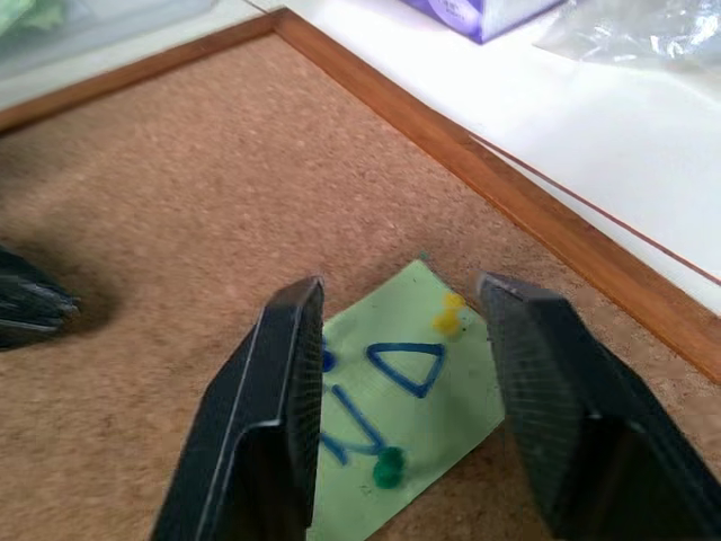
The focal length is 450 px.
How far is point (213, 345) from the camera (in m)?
0.130
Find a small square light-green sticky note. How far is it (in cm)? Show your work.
Location: (436, 427)
Opposite edges: (338, 362), (437, 478)
Span in the image = √((437 − 338)² + (478 − 362)²) = 153 px
Actual span ≈ 3.9 cm
Distance = focal length × actual span / span in the image = 450 × 3.9 / 153 = 11.5 cm
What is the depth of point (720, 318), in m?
0.123
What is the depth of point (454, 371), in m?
0.121
